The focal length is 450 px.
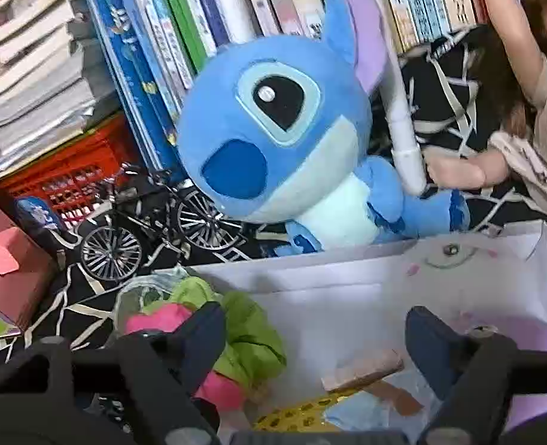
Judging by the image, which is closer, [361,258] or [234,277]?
[361,258]

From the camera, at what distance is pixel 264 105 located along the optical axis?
10.24 inches

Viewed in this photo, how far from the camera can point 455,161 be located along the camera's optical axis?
31.1cm

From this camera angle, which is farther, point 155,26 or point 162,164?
point 162,164

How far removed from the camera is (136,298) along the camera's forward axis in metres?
0.27

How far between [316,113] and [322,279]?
116mm

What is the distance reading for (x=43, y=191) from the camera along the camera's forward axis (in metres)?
0.48

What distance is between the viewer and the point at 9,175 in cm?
45.9

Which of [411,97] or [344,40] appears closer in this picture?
[344,40]

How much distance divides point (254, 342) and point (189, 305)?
0.167ft

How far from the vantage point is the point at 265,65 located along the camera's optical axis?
0.26 meters

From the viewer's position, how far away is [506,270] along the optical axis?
223mm

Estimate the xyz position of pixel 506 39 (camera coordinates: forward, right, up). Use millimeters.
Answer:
(238, 146, 116)

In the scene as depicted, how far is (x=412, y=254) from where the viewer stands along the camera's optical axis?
266mm

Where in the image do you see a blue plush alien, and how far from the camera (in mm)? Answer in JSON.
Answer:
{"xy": [277, 134], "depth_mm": 263}

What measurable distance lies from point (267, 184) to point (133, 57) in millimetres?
206

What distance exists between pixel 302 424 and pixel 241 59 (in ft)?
0.71

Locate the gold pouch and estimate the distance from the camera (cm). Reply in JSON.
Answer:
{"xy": [295, 415], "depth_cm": 20.4}

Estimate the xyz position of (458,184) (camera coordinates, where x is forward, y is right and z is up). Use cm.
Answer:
(30.8, 13.6, 2.8)

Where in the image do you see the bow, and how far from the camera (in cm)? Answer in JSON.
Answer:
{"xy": [242, 344], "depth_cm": 24.2}
